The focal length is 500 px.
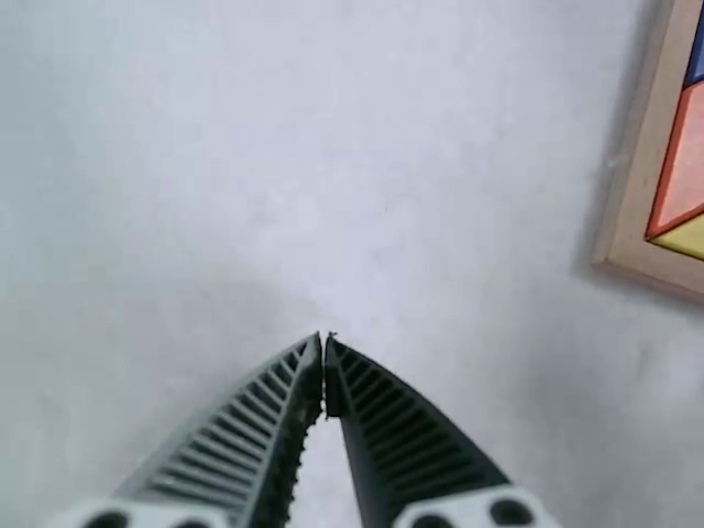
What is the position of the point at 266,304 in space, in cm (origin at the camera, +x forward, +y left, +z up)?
(14.9, 2.6, -1.1)

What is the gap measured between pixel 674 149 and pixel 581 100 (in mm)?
32

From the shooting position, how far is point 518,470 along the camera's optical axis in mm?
146

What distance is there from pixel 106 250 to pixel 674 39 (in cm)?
19.0

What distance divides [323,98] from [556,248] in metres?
0.086

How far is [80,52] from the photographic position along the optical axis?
0.155 meters

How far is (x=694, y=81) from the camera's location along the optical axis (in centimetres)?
15.7

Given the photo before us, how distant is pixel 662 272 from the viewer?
0.498 ft

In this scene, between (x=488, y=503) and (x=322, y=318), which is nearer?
(x=488, y=503)

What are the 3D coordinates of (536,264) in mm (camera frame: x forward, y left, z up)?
(153, -57, 1)

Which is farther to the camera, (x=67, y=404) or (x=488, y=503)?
(x=67, y=404)

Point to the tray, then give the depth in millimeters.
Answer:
(637, 198), 152 millimeters

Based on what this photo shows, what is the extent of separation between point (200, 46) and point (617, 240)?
0.465ft

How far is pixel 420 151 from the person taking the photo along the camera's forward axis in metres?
0.156

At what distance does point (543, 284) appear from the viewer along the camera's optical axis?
0.501 ft

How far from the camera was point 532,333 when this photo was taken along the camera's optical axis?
15.1 cm

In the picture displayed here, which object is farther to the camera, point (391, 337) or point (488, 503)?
point (391, 337)

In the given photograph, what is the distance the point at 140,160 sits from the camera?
152mm
